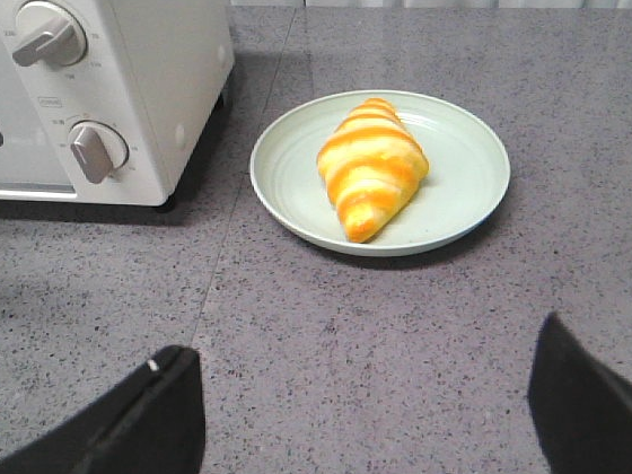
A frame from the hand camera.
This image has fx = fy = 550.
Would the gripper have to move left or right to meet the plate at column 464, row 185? right
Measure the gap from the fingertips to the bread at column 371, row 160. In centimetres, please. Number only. 29.0
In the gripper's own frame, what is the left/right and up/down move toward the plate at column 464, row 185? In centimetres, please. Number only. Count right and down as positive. 8.2, 4.9
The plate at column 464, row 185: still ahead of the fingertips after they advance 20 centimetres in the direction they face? yes
